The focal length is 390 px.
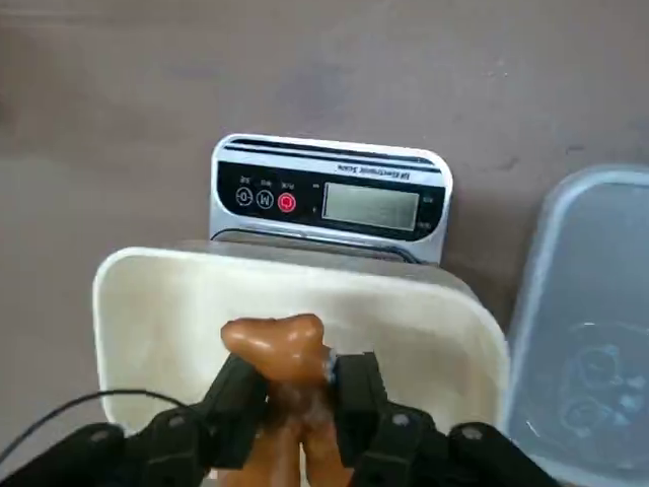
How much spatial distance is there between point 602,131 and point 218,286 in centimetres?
23.2

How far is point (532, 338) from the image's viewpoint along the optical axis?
0.772ft

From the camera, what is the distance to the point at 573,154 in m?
0.210

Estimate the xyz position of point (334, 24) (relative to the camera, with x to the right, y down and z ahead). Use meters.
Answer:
(0.004, -0.130, 0.228)

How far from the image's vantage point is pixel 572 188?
212mm

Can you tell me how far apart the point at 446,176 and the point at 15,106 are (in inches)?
12.85

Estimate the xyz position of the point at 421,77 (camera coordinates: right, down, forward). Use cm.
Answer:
(5.3, -9.7, 22.2)

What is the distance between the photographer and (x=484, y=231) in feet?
0.756

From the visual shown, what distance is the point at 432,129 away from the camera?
22.6cm

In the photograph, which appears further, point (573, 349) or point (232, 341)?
point (573, 349)

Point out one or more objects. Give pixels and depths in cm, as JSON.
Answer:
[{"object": "scale", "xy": [336, 198], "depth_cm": 23.2}, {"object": "cream tray", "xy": [136, 315], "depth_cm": 22.0}]

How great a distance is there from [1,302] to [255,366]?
353 mm

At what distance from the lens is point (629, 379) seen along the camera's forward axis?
0.741 feet

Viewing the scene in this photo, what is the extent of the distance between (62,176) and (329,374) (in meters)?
0.288

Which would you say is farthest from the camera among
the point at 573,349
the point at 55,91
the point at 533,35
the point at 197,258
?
the point at 55,91

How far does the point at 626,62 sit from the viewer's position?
0.641 feet

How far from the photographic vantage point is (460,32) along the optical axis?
212 millimetres

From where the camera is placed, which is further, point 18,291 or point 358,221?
point 18,291
